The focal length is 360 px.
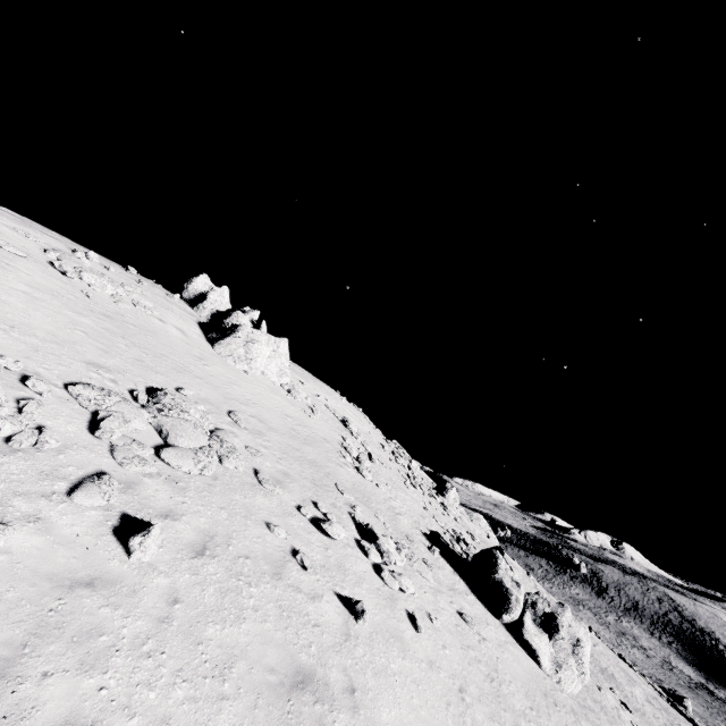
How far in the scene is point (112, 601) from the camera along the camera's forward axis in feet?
19.4

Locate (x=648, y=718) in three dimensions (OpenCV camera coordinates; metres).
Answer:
(15.80, 19.70, 20.11)

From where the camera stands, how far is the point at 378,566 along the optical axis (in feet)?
43.3

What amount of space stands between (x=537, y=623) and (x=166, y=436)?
18.9 meters

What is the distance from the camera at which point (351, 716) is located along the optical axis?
277 inches

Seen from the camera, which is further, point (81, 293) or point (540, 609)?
point (540, 609)

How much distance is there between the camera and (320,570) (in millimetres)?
10484

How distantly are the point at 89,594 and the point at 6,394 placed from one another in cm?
530

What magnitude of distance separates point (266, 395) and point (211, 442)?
9101 millimetres

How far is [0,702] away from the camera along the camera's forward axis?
417 centimetres

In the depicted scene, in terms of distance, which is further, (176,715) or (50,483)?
(50,483)

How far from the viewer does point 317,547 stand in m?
11.4

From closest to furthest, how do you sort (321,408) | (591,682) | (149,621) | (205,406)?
1. (149,621)
2. (205,406)
3. (591,682)
4. (321,408)

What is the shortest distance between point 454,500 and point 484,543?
26.4 feet

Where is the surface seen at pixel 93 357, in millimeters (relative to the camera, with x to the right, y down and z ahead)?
(-8784, -166, 11836)

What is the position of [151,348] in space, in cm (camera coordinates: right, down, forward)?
(-907, -61, 1557)

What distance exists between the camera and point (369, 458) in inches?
1040

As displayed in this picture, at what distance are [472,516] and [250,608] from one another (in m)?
59.1

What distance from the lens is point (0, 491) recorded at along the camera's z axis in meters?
6.25

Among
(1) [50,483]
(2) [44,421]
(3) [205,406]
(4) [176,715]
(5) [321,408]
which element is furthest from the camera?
(5) [321,408]

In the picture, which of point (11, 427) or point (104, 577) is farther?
point (11, 427)

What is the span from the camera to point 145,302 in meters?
19.7

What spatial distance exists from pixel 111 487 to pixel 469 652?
12546 millimetres
